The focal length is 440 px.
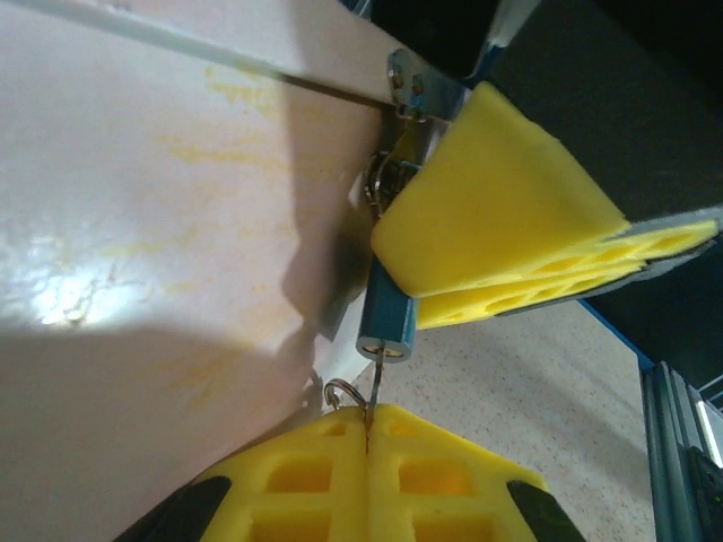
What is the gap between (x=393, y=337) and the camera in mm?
79

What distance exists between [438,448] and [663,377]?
0.69 metres

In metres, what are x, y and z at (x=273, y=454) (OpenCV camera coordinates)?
(-0.014, 0.030, 0.071)

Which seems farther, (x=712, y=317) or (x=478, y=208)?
(x=712, y=317)

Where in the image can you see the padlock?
(388, 323)

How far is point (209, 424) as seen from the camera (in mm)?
75

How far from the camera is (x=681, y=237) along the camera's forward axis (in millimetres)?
85

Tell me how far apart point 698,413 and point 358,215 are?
0.69m

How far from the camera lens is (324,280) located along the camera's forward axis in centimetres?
9.1

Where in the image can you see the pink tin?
(170, 226)

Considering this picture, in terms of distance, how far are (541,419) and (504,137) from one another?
0.34 m

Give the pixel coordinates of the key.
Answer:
(376, 377)

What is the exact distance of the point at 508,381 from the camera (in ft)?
1.21

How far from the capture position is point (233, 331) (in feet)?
0.24

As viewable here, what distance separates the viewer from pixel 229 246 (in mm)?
66

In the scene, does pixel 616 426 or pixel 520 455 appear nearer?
pixel 520 455

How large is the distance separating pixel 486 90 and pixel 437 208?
22 mm

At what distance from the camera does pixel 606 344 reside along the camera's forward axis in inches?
22.66

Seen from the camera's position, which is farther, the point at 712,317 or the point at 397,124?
the point at 712,317

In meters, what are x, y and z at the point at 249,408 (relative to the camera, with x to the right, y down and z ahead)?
(-0.021, 0.026, 0.084)
